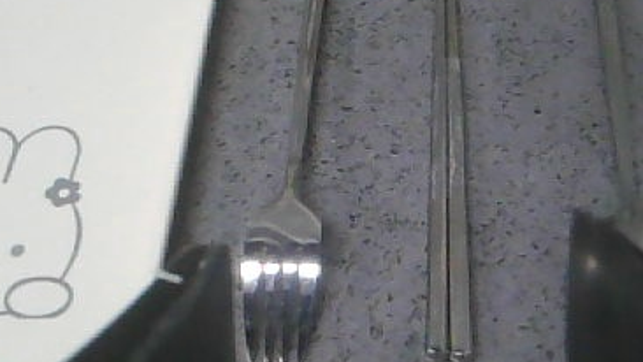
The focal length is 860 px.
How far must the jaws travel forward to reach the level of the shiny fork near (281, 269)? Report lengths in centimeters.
13.8 cm
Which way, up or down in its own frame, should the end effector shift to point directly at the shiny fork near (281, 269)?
Down
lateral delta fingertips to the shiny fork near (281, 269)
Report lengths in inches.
Left by 1.5 in
